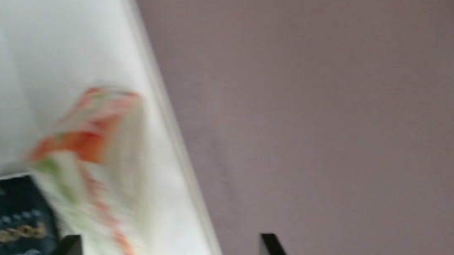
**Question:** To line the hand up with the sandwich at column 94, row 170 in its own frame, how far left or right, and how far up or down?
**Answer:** 53 millimetres left, 20 millimetres up

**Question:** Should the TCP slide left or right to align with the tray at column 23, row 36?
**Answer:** Left

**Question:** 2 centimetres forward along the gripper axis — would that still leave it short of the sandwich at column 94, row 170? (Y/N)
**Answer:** Y

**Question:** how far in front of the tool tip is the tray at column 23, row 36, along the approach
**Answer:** 123 millimetres

